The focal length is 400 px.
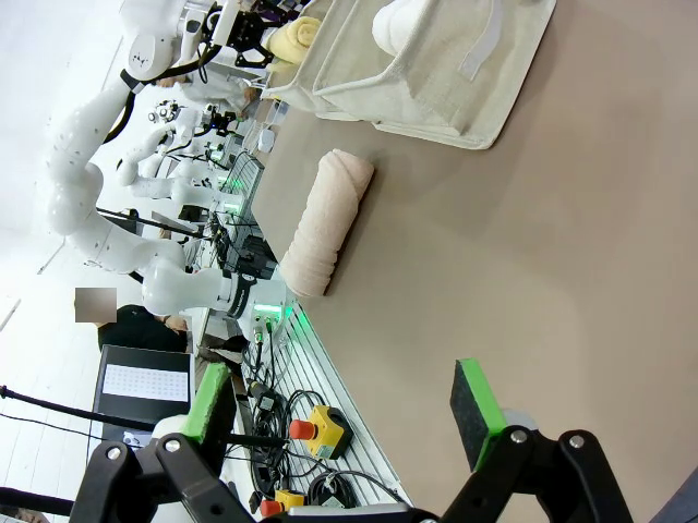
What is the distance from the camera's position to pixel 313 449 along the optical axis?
0.690 m

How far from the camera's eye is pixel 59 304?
3174 millimetres

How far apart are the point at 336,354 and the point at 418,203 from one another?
0.746 ft

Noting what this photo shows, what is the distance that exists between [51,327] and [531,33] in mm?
3990

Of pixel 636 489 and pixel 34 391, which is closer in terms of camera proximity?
pixel 636 489

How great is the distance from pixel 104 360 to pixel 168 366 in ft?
0.804

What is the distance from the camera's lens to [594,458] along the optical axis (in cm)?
8.4

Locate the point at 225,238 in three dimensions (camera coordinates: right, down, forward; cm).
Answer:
(-71.4, -17.7, 218.2)

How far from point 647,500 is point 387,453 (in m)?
0.267

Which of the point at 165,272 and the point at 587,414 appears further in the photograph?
the point at 165,272

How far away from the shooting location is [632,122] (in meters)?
0.229

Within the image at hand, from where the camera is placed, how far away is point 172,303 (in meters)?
0.958

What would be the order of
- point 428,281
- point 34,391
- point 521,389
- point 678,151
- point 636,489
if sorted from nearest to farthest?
point 636,489
point 678,151
point 521,389
point 428,281
point 34,391

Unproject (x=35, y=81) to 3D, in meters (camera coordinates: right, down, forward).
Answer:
(-3.614, -2.161, 3.095)

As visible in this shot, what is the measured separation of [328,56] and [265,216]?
554 mm

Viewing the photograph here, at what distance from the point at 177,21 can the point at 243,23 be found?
11.7 cm

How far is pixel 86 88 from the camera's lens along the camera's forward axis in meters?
3.424

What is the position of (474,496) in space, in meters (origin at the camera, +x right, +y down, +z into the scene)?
(0.029, 0.054, 0.079)

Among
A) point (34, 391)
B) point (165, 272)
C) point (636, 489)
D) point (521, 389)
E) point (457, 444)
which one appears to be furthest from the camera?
point (34, 391)

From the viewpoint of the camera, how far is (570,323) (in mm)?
250

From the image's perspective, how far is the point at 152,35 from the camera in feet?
1.804

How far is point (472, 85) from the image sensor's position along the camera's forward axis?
337 millimetres
